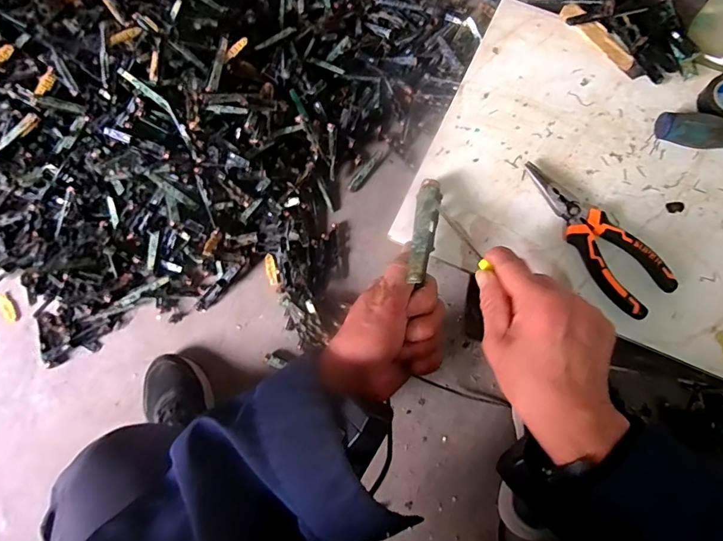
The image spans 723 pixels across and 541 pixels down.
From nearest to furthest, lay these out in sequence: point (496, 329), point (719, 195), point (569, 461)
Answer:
point (569, 461)
point (496, 329)
point (719, 195)

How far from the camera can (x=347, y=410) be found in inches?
10.92

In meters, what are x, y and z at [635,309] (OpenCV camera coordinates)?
(0.224, 0.032, 0.337)

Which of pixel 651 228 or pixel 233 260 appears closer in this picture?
pixel 651 228

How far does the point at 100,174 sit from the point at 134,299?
0.716 feet

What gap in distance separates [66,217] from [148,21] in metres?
0.355

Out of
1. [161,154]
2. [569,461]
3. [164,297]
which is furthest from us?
[164,297]

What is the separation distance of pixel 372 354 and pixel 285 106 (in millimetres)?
626

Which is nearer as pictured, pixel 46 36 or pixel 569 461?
pixel 569 461

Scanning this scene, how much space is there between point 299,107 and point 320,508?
2.302 feet

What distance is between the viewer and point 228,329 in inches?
32.65

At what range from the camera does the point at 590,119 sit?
1.287ft

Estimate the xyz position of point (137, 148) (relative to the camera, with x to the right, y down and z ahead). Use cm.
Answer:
(-35.0, -19.9, 75.8)

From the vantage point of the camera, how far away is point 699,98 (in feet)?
1.246

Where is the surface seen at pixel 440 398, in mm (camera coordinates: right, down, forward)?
(140, 217, 762)

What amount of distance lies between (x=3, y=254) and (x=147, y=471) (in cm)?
72.3

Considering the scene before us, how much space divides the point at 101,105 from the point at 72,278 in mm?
298

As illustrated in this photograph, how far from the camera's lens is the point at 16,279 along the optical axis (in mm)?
877

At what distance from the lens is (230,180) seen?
814 mm

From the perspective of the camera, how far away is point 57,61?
77.4cm

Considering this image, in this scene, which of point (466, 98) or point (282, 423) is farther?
point (466, 98)

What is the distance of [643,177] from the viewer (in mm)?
375

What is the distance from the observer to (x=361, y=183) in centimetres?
86.9
